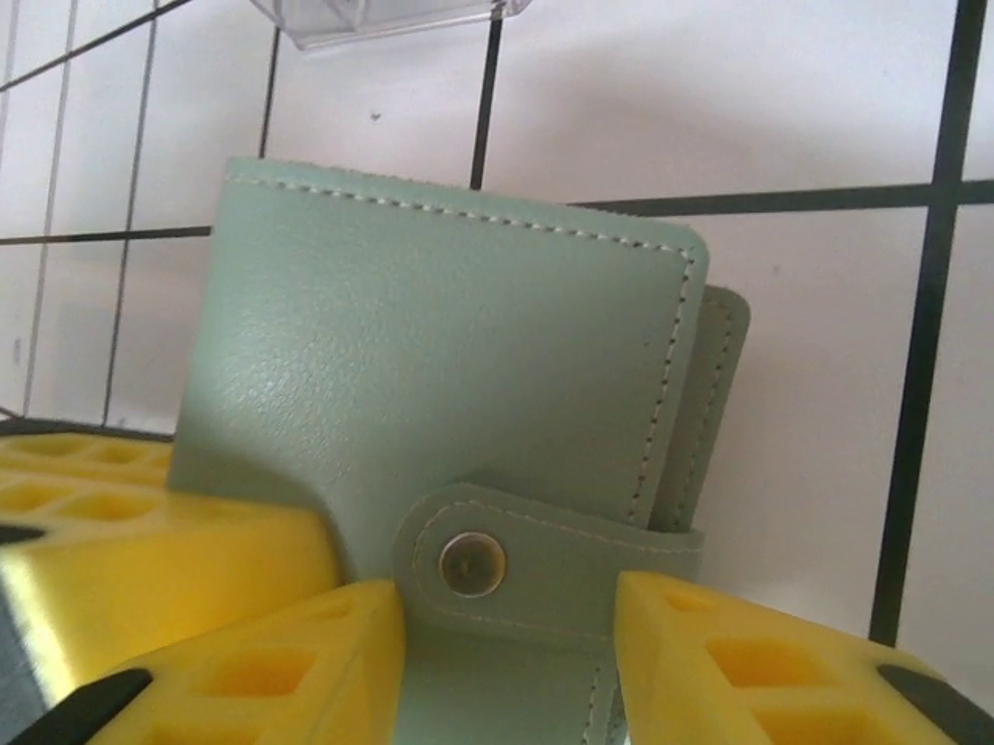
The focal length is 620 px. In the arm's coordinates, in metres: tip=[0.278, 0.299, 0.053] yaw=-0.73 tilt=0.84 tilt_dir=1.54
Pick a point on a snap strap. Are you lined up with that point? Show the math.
Snap strap: pixel (528, 559)
Going straight down, the gripper lands at: (510, 605)
Gap right in the image ≈ 0.006 m
Gap up in the image ≈ 0.008 m
Image right, in the arm's axes = (cos(yaw), sin(yaw)) = (cos(-0.73), sin(-0.73)) = (0.745, -0.667)
Image up, in the arm's axes = (-sin(yaw), cos(yaw)) = (0.667, 0.745)
Move = gap right × image right + gap up × image up = 0.006 × (0.745, -0.667) + 0.008 × (0.667, 0.745) = (0.010, 0.002) m
Goal = tip + move = (0.278, 0.299) + (0.010, 0.002) = (0.288, 0.301) m
Length of the move = √(0.010² + 0.002²) = 0.010 m
Lined up (within 0.02 m)? 0.010 < 0.02, so yes
